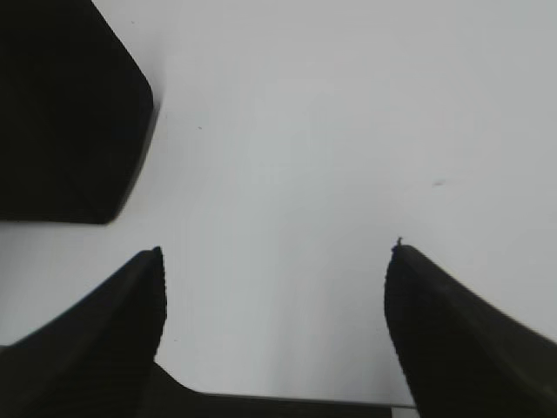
[INFO] farther item, the spot at pixel (408, 207) vs the spot at pixel (162, 277): the spot at pixel (408, 207)
[INFO] farther item, the spot at pixel (346, 76) vs the spot at pixel (37, 68): the spot at pixel (346, 76)
[INFO] farther item, the spot at pixel (508, 69) vs the spot at pixel (438, 377): the spot at pixel (508, 69)
[INFO] the spot at pixel (162, 277) to the spot at pixel (408, 207) straight line: 291 millimetres
[INFO] the spot at pixel (423, 334) camera range: 97 millimetres
